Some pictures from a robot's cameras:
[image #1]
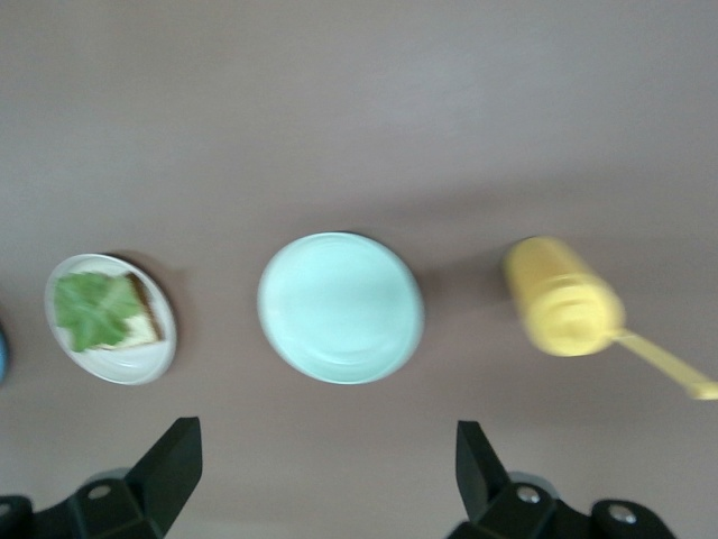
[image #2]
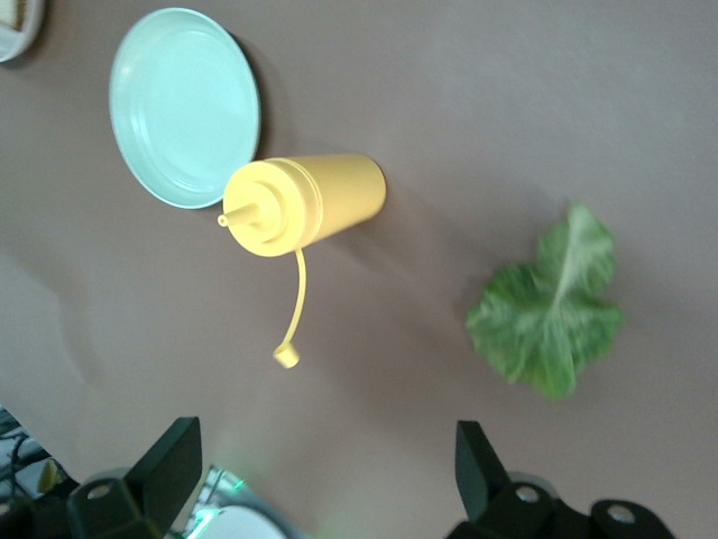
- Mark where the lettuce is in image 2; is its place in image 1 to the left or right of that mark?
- Left.
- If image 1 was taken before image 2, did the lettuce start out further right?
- No.
